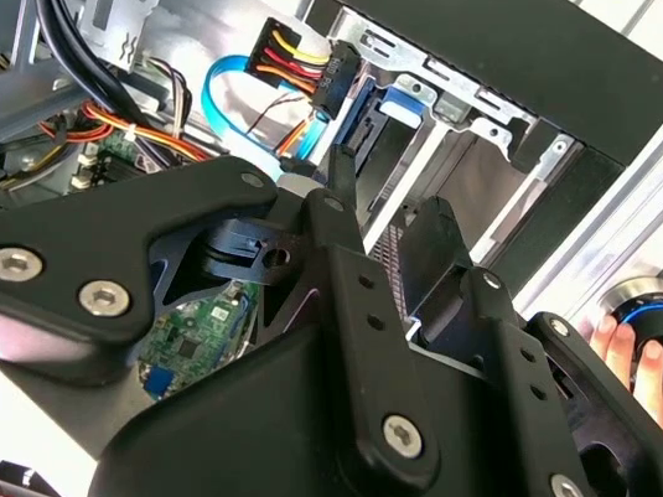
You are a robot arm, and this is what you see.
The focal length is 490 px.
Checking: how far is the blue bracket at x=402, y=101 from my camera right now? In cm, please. 18.7 cm
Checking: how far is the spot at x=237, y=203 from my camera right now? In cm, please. 10.4 cm
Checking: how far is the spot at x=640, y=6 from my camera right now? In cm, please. 30.2 cm
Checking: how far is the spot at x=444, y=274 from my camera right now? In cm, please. 13.4 cm
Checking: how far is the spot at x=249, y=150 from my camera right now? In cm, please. 17.4 cm
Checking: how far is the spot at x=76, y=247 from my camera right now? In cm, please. 7.4 cm
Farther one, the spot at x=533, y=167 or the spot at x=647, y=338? the spot at x=647, y=338
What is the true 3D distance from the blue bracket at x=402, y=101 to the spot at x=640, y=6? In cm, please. 23.1 cm
